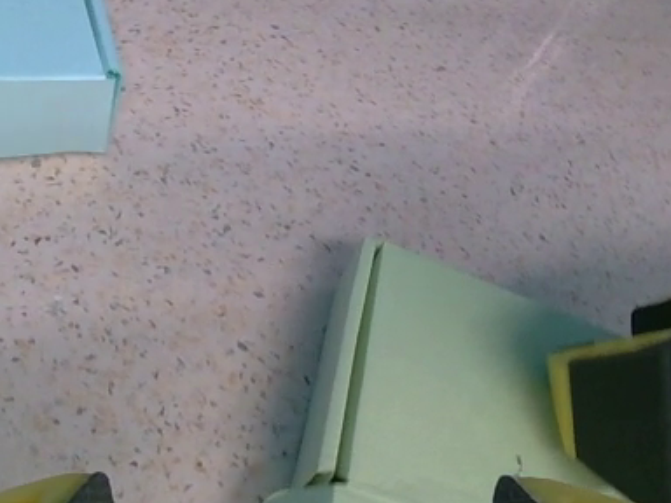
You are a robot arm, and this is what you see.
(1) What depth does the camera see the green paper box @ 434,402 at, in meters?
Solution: 0.242 meters
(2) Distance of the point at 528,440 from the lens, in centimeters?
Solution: 24.8 centimeters
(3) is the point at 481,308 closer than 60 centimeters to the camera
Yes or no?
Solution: yes
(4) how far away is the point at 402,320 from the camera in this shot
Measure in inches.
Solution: 10.2 inches
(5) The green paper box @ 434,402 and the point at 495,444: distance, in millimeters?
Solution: 26 millimeters
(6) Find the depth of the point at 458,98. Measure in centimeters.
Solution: 42.2 centimeters
